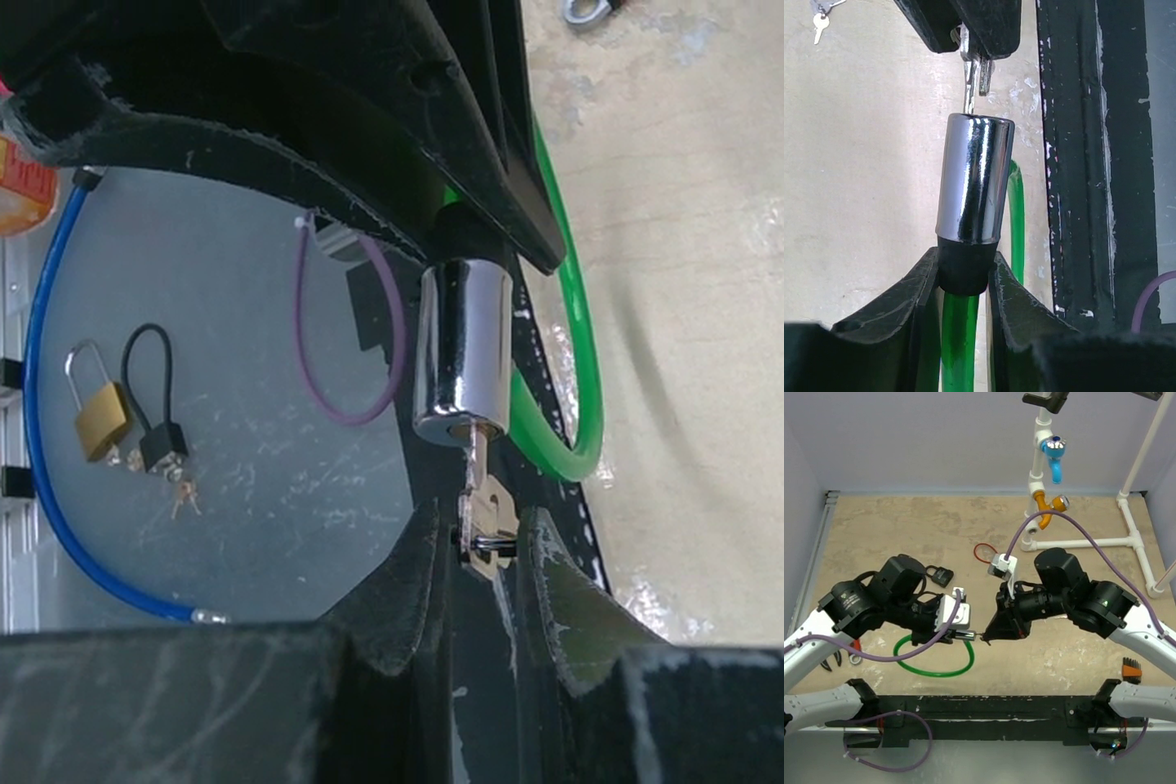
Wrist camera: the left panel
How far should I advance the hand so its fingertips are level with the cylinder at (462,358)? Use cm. 3.1
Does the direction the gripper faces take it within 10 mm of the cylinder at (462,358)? no
